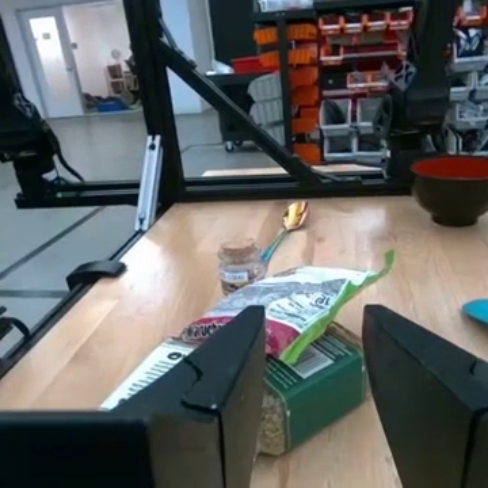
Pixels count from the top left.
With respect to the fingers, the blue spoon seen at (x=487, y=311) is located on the right.
